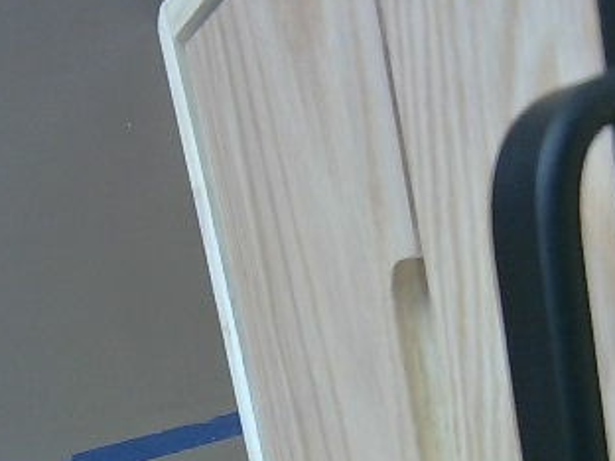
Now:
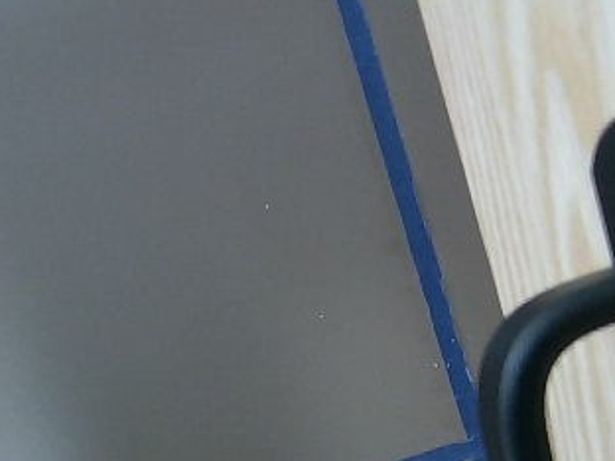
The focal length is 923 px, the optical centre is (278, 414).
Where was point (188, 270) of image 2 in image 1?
out of view
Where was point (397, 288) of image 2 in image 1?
out of view
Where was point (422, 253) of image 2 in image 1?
out of view
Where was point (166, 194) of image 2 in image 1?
out of view
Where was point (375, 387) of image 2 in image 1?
out of view
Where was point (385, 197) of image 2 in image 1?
out of view
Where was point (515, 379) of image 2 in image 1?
moved
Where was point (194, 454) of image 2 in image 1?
out of view
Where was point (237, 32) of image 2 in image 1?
out of view
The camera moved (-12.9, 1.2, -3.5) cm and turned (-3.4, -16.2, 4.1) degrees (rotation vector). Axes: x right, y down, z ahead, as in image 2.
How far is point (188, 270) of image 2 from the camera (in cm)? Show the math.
Same point in image 1: out of view, so can't triangulate
Estimated depth ≈ 37.7 cm
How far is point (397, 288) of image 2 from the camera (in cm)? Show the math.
Same point in image 1: out of view, so can't triangulate
Estimated depth ≈ 38.5 cm
